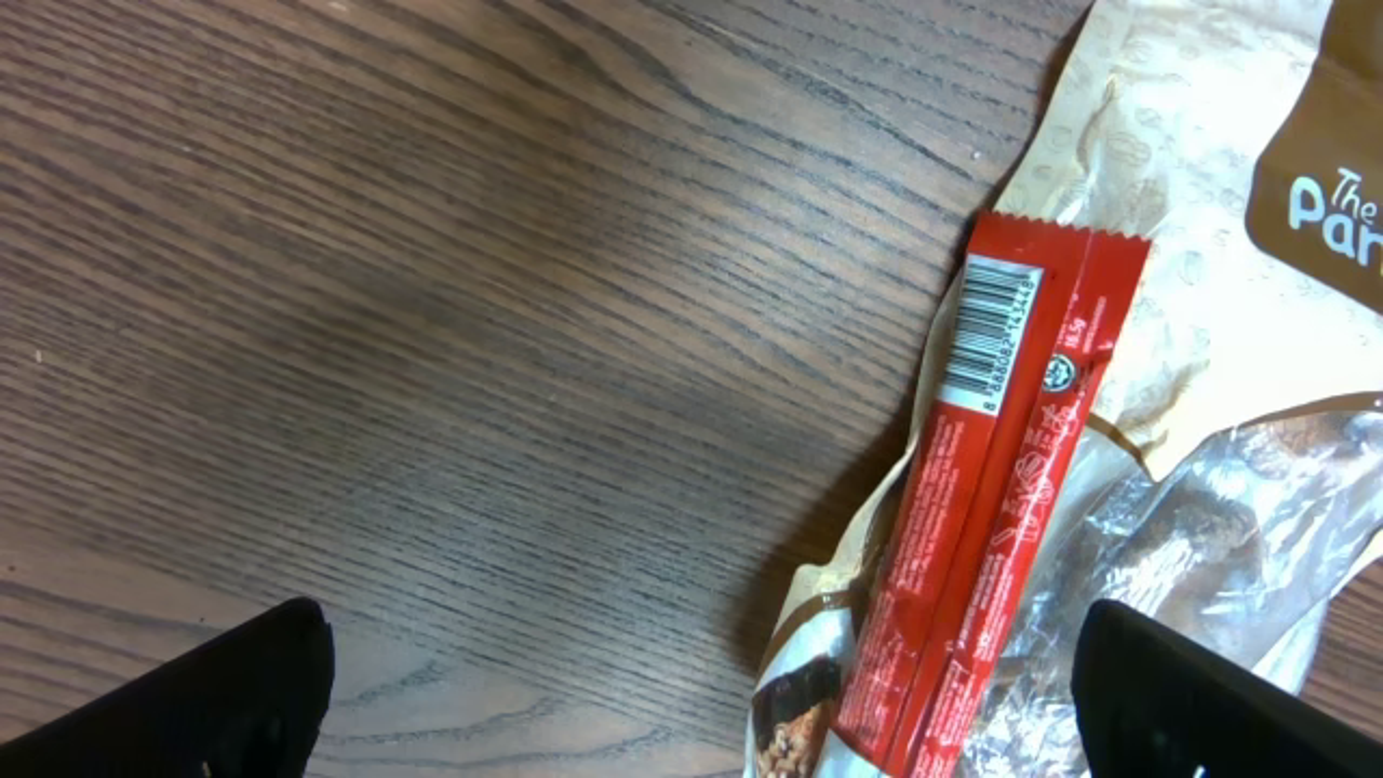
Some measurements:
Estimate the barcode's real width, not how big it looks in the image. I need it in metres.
About 0.013 meters.
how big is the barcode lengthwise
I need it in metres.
About 0.032 meters.
